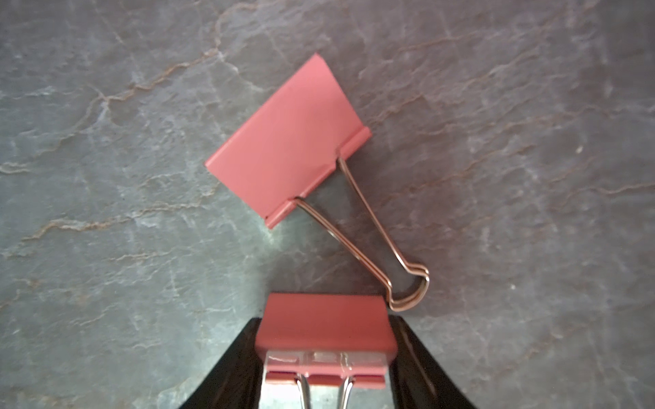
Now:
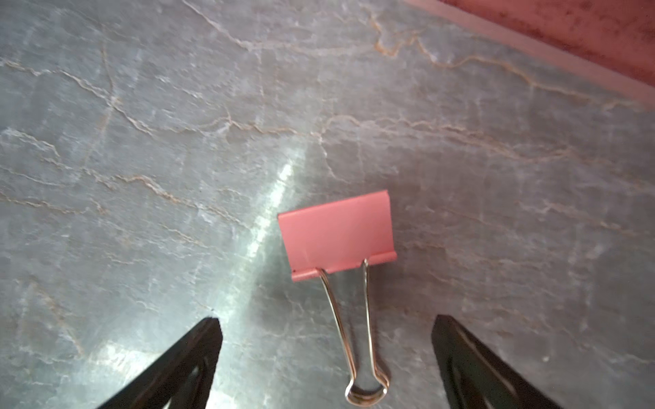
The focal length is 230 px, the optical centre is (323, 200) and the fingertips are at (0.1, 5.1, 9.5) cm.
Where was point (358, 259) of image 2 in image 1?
[329, 162]
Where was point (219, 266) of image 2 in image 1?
[193, 263]
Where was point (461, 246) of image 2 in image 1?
[441, 82]
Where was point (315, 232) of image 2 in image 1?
[260, 158]
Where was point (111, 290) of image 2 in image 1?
[101, 353]
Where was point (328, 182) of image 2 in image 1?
[256, 100]
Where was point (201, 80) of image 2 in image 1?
[40, 69]
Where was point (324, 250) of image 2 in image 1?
[284, 173]
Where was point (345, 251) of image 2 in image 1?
[308, 160]
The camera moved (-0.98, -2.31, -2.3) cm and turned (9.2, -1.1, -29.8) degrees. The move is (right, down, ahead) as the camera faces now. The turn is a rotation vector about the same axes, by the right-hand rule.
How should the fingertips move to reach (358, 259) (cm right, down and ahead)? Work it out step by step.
Match in image 1: (329, 162)
Lens distortion: small, but non-square pixels can throw off triangulation
Estimated depth ~ 10.9 cm
Right of the camera ~ 1.6 cm
Down from the camera ~ 2.6 cm
From the fingertips = (right, down, depth) - fingertips = (1.6, 2.6, 10.9) - (0.1, 5.1, 9.5) = (1.5, -2.5, 1.4) cm
Would the fingertips close on that exact spot? no
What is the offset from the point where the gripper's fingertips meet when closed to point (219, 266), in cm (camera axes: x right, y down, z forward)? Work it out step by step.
Match in image 1: (193, 263)
Lens distortion: small
With the camera's turn undone = (193, 263) rotated by (-9.2, 1.1, 29.8) degrees = (171, 227)
Shift in x = 171 - 219 = -48 px
Pixels from centre = 171 - 323 = -152 px
Depth = (focal length * move right - pixels from centre * move ahead) / shift = (230 * (-0.98) - (-152) * (-2.3)) / (-48) = (-225.4 - 349.6) / (-48) = -575 / (-48) = 12.0 cm
Right of the camera ~ -5.4 cm
Down from the camera ~ 3.2 cm
From the fingertips = (right, down, depth) - fingertips = (-5.4, 3.2, 12.0) - (0.1, 5.1, 9.5) = (-5.5, -1.9, 2.5) cm
Would the fingertips close on that exact spot? no
